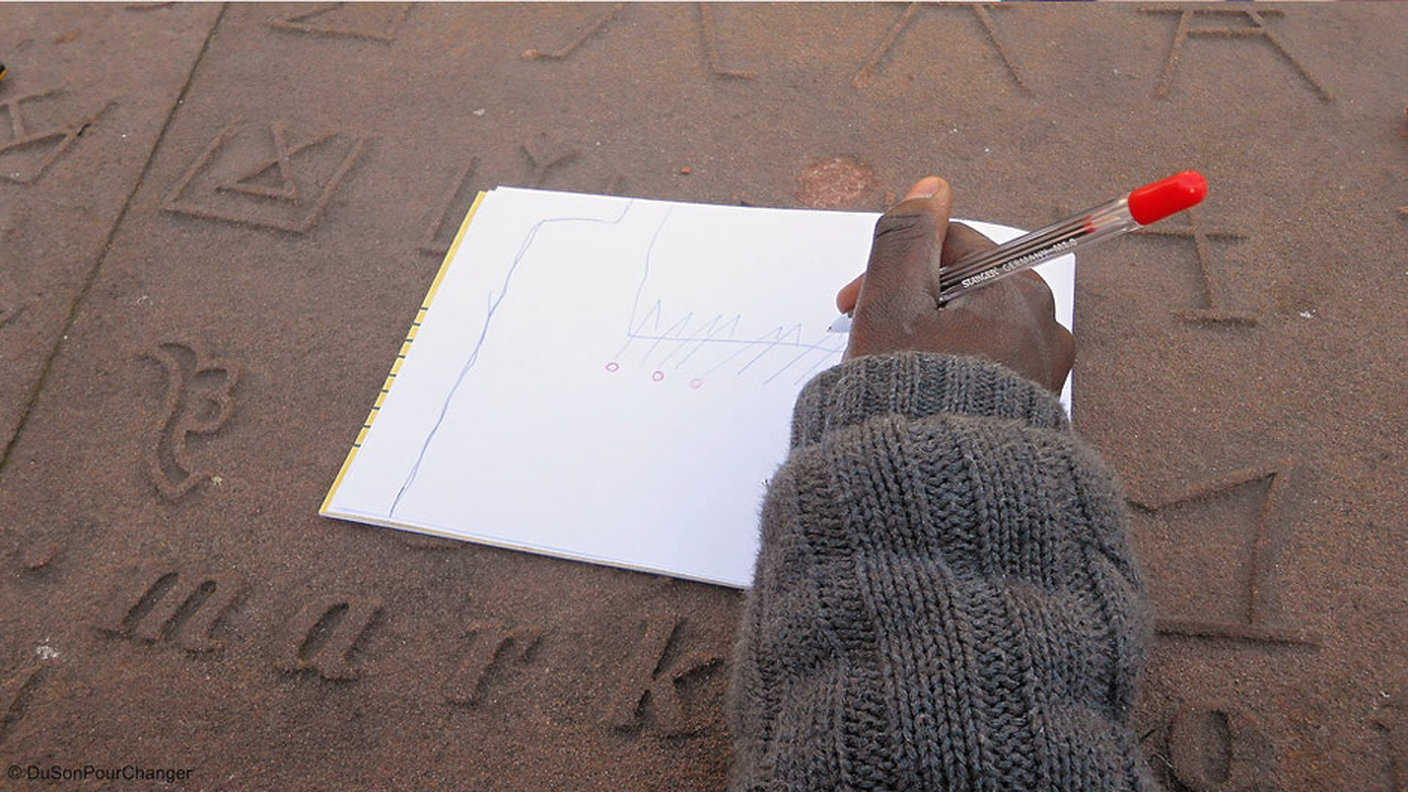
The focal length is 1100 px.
> gripper aperture needed for the pen @ (1065,237)?
11 millimetres
> Can you tell me whether the pen @ (1065,237) or the white paper page is the bigger object?
the white paper page
> Could you tell me the width of the white paper page?
172 millimetres
> Ranking the pen @ (1065,237) and the white paper page by distance from the camera, which comes out farther?
the white paper page
